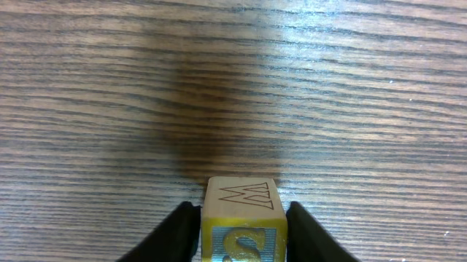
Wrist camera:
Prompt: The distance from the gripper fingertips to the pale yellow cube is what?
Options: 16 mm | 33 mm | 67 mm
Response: 16 mm

